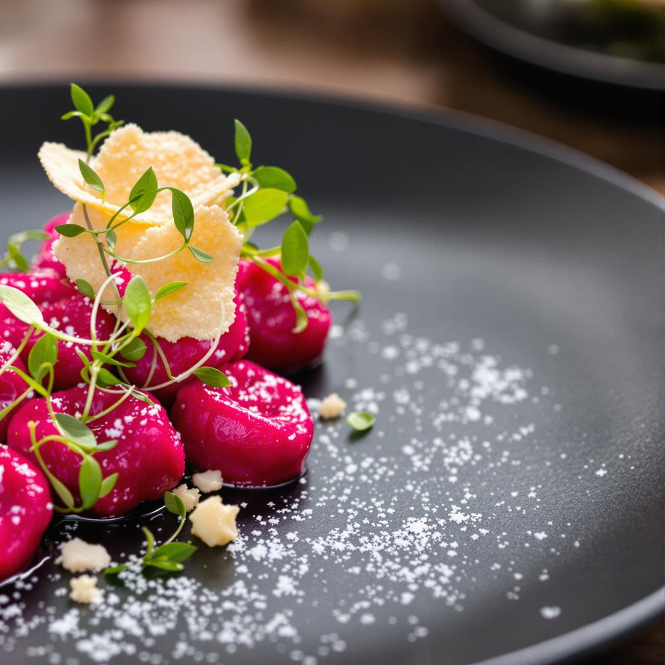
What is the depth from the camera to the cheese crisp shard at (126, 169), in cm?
37.3
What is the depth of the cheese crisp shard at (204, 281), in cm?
35.5
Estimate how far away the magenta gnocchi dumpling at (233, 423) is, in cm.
35.9
